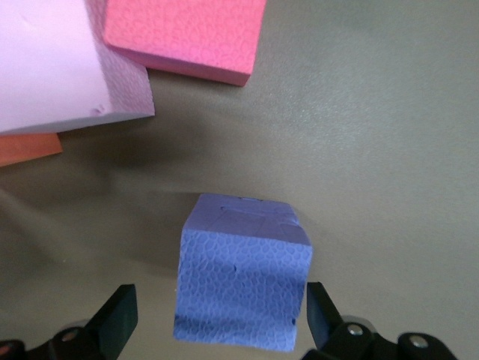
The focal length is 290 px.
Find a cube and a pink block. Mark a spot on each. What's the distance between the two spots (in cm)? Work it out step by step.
Cube: at (247, 251), depth ≈ 12.6 cm
Pink block: at (205, 39), depth ≈ 11.1 cm
Offset in the image plane ≈ 8.7 cm
Depth offset = 12.6 - 11.1 = 1.5 cm
Distance = √(offset in the image plane² + depth offset²) = √(8.7² + 1.5²) = 8.8 cm
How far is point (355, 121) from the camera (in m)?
0.173
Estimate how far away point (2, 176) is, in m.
0.179
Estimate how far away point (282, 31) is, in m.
0.161
